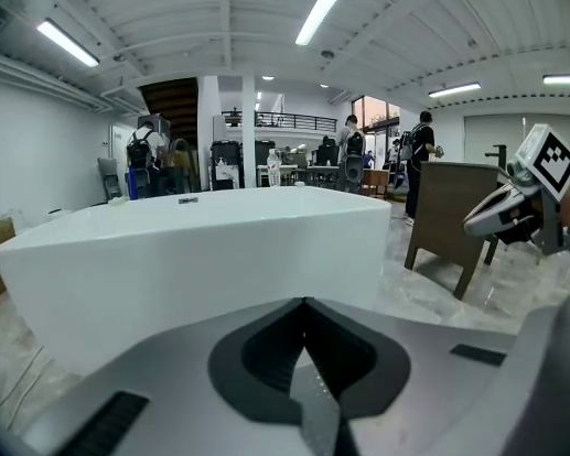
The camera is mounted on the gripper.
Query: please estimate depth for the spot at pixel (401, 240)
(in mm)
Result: 1500 mm
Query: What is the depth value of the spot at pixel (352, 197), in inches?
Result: 23.8 in
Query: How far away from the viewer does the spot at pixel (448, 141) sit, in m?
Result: 2.957 m
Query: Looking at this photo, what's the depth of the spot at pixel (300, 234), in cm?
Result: 34.4 cm
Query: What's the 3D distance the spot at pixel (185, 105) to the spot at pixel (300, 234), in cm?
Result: 395.8 cm
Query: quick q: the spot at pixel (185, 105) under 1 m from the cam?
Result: no
